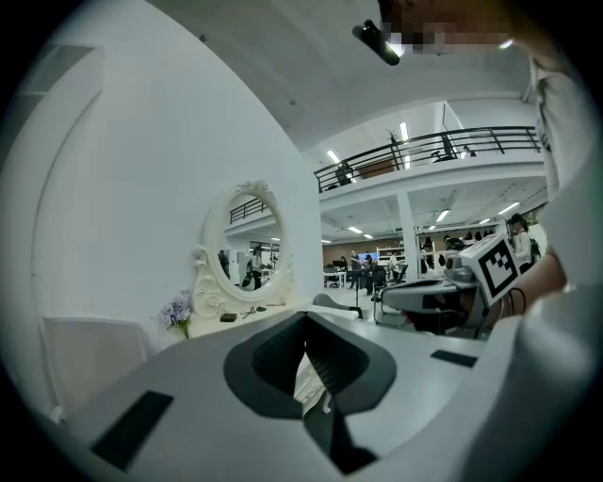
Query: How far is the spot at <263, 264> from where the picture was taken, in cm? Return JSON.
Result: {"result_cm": 85.8}
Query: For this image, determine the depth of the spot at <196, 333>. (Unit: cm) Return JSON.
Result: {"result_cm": 39.9}
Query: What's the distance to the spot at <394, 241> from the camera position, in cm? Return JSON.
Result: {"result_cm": 535.2}
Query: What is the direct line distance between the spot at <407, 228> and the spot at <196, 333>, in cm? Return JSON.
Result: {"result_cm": 309.8}
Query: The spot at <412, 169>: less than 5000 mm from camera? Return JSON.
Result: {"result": true}
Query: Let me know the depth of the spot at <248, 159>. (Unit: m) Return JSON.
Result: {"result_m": 0.804}
